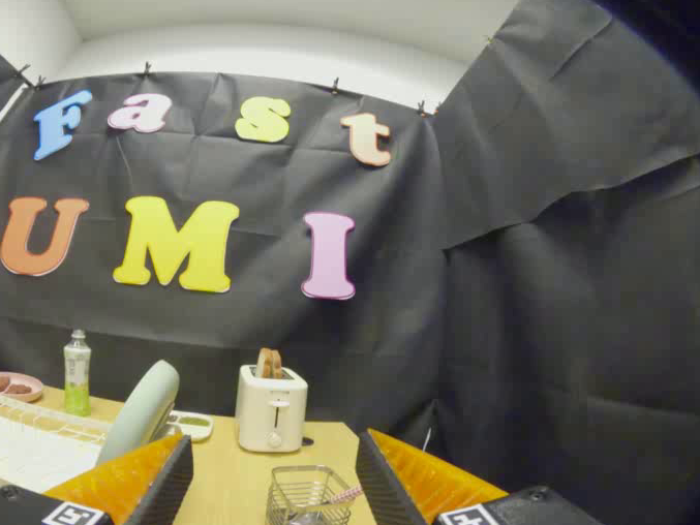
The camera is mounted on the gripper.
Question: Along the viewing direction, how far away is the point at <513, 512> in centimeters? A rough figure will do. Return JSON.
Answer: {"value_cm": 6}

Question: When you look at this photo, can you tell me which of the two, the point at <282, 431> or the point at <241, 350>, is positioned farther away from the camera that took it? Return JSON.
Answer: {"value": "point at <241, 350>"}

Question: distance from camera to the point at <59, 177> in centimeters? A rough figure will do. Return JSON.
Answer: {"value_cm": 71}

